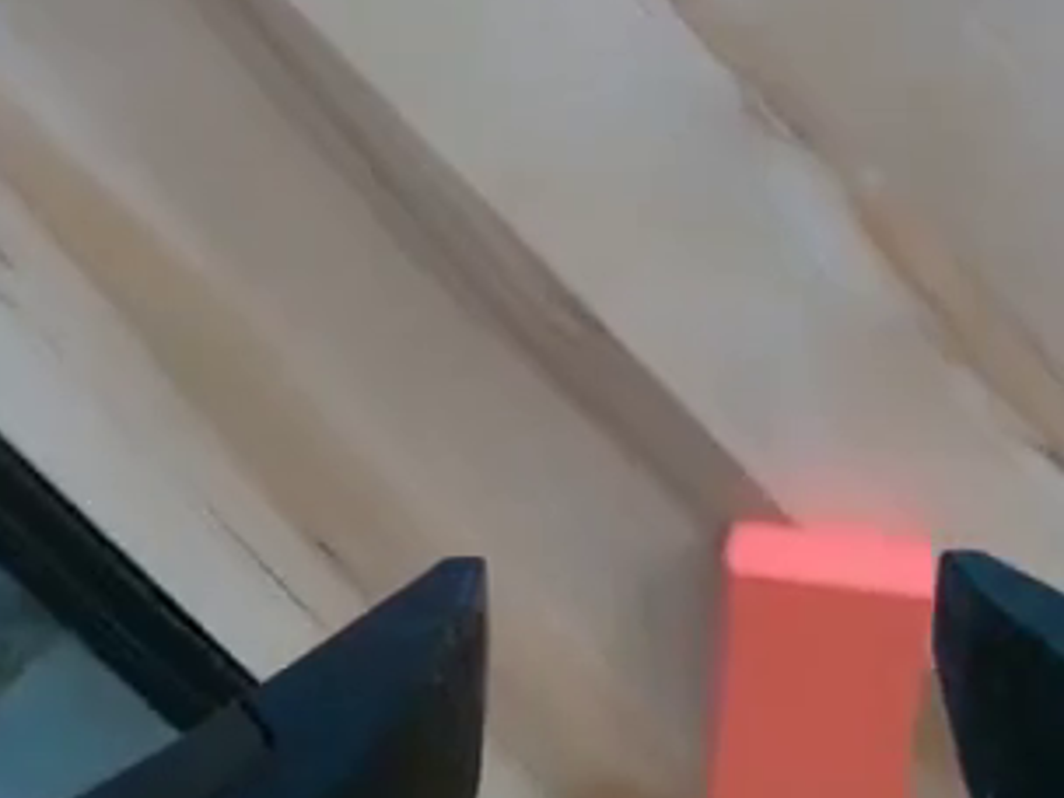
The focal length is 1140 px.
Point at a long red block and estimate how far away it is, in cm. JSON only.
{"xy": [831, 593], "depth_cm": 16.2}
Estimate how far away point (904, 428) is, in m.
0.165
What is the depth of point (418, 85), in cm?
16.1
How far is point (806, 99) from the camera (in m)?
0.152
